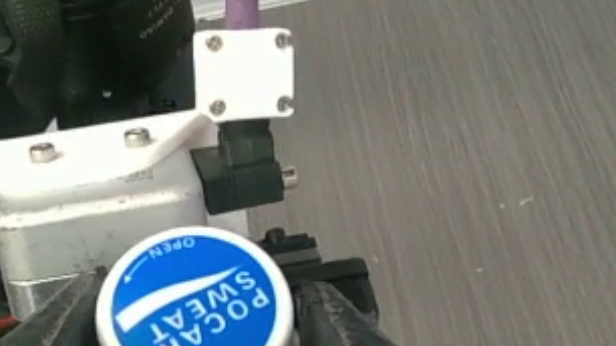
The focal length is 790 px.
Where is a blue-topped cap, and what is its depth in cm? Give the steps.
Pixel: (198, 304)
Endpoints: (101, 339), (288, 339)
Size in pixels = 288 - 101 = 187 px
Physical size ≈ 2.8 cm
Depth = focal length * physical size / size in pixels = 790 * 2.8 / 187 = 11.8 cm
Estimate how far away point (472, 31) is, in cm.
66.7
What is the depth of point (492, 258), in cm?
56.1
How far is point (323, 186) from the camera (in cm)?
61.7
